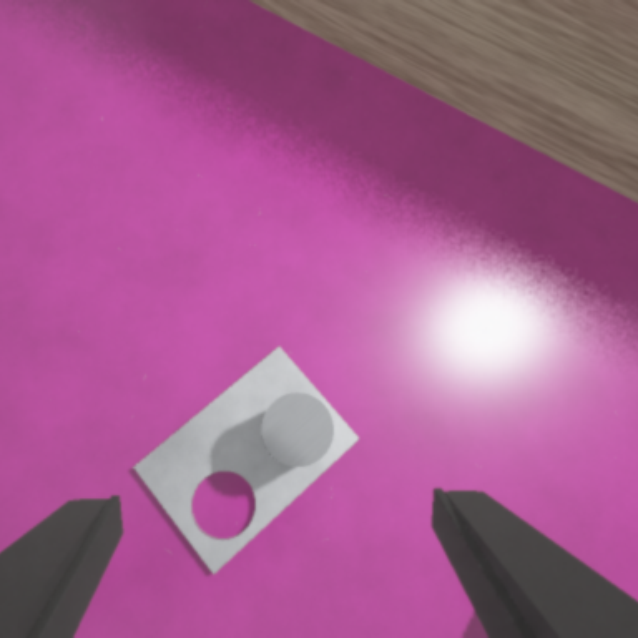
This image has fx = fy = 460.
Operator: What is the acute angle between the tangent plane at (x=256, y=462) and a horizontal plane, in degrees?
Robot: 0°.
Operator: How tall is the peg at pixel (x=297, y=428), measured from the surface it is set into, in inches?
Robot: 2.1 inches.
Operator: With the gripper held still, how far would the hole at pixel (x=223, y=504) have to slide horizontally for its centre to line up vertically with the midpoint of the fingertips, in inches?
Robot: 1.5 inches.
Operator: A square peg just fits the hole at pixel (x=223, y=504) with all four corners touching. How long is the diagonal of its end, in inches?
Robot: 1.8 inches.
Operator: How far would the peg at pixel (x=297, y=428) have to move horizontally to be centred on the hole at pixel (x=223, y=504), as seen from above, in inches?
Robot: 2.8 inches.
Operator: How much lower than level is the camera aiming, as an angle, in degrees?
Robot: 73°.
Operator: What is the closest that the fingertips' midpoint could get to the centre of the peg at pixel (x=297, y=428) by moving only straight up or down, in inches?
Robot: 1.2 inches.
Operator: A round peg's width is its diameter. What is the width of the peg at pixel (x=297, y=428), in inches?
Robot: 1.8 inches.
